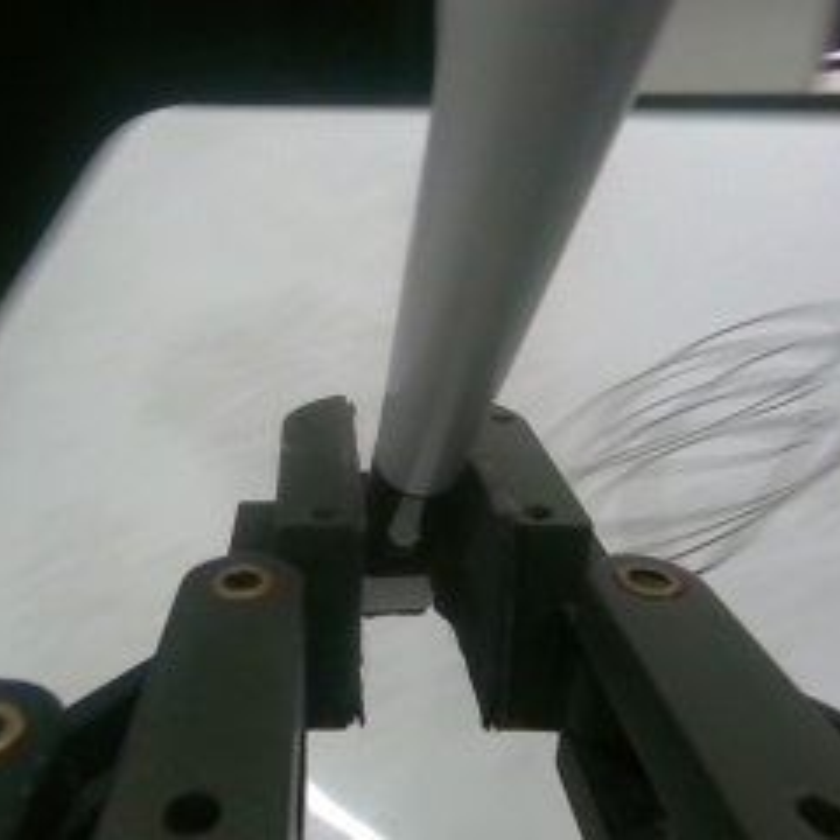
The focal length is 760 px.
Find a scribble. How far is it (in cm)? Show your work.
Position in the image: (747, 418)
Endpoints: (693, 343), (788, 498)
Size in pixels = √((788 - 693)² + (498 - 343)²) = 182 px
Actual size ≈ 4.7 cm
Distance from the camera = focal length · actual size / size in pixels = 760 · 4.7 / 182 = 19.6 cm
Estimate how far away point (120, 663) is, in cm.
25.2
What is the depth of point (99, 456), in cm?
30.1
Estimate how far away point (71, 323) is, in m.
0.352
